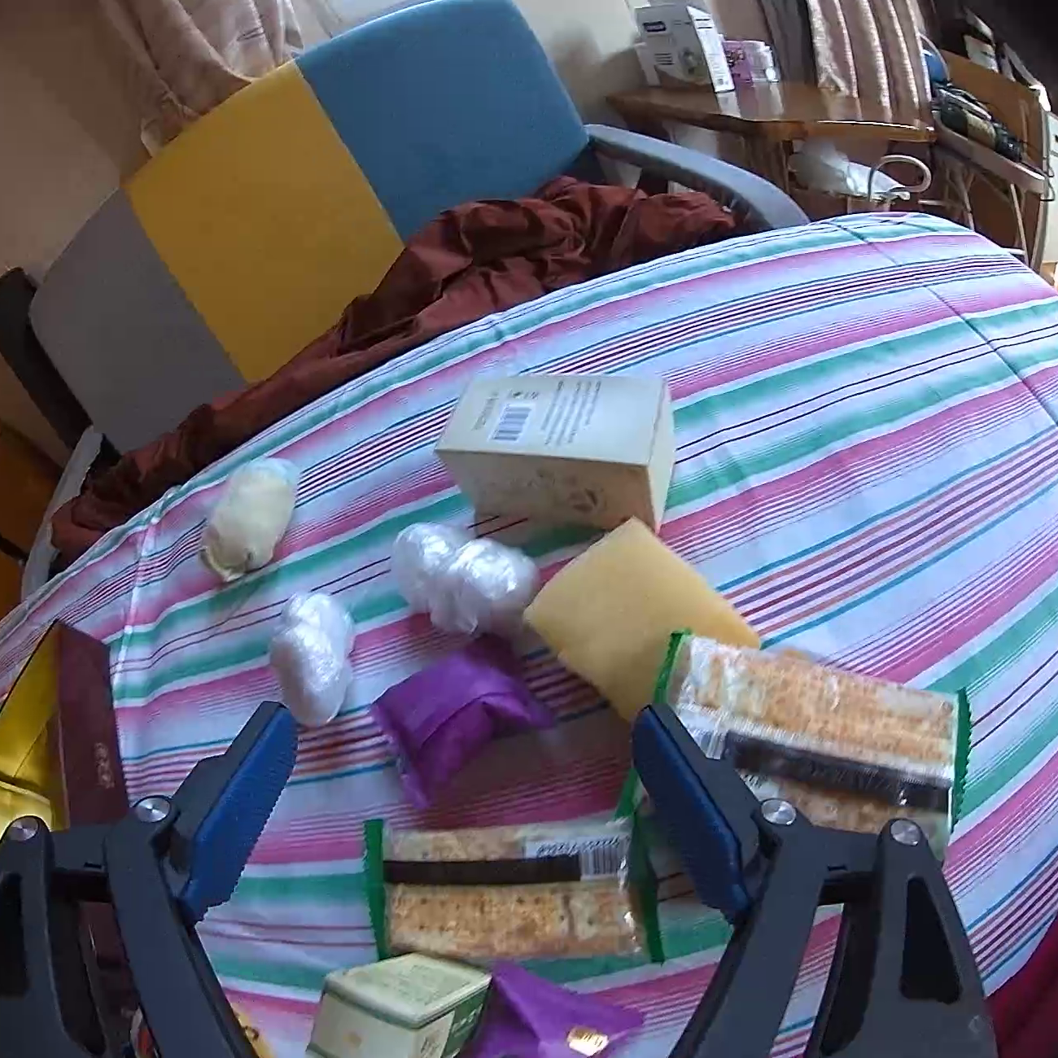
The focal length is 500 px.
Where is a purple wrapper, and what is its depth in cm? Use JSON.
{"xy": [439, 718], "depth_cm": 17.4}
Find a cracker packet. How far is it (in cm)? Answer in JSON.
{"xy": [529, 890], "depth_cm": 13.9}
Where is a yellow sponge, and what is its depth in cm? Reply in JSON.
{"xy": [610, 611], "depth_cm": 16.3}
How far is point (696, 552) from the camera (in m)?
0.201
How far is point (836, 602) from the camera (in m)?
0.162
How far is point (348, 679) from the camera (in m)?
0.220
